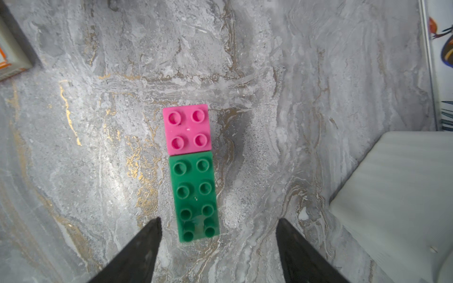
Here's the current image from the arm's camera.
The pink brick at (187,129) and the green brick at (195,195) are 1.8 in apart.
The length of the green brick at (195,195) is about 2.5 in.
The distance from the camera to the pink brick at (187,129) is 4.4 in.
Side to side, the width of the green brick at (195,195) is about 1.2 in.
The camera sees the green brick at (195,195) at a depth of 4.6 in.
